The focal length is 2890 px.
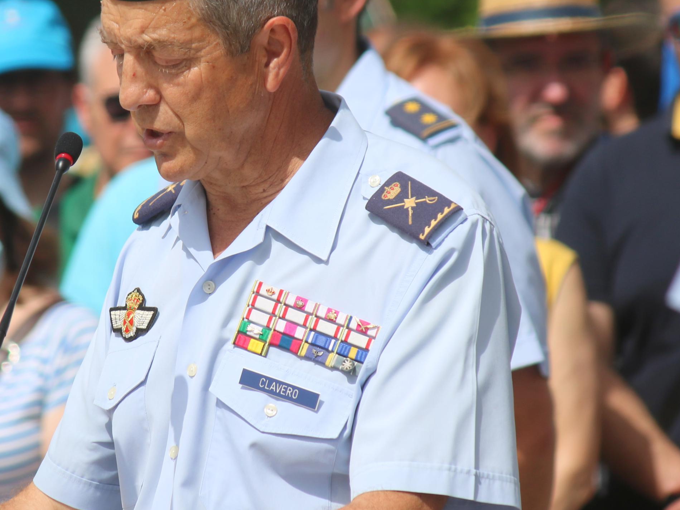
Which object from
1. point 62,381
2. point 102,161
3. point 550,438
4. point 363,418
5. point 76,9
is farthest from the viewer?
point 76,9

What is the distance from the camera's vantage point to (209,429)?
14.6 ft

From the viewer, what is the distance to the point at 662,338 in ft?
27.0

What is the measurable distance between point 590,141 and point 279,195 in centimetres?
614

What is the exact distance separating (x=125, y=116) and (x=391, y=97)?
10.4ft

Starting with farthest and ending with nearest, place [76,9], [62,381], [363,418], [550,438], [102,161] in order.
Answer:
1. [76,9]
2. [102,161]
3. [62,381]
4. [550,438]
5. [363,418]

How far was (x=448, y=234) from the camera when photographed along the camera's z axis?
14.2 ft

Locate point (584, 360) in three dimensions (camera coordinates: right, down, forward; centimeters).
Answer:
(64, 28, 757)

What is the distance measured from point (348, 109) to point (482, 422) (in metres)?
0.82

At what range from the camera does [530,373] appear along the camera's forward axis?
18.5 ft

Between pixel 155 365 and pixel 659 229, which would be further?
pixel 659 229

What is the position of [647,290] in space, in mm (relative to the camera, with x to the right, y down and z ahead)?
(872, 100, 8253)

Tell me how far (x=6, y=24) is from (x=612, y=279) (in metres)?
3.85

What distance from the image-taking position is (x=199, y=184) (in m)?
4.93

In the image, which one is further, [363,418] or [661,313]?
[661,313]

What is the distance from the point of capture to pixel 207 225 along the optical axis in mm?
4866

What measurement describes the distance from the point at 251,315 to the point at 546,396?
1344 mm

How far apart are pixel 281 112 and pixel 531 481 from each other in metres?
1.34

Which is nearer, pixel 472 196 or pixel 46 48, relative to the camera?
pixel 472 196

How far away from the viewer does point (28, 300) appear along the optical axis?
788 cm

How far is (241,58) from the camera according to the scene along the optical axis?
14.7 feet

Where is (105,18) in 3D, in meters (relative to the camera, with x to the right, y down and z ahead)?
(-0.38, -0.38, 4.62)

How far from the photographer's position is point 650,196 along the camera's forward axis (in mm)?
8470
